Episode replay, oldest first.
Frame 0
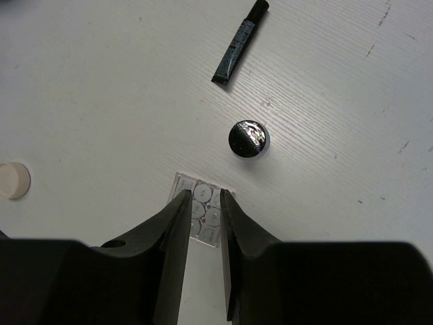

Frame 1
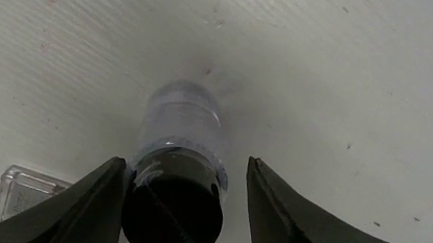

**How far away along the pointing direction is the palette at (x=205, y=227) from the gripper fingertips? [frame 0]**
0.055 m forward.

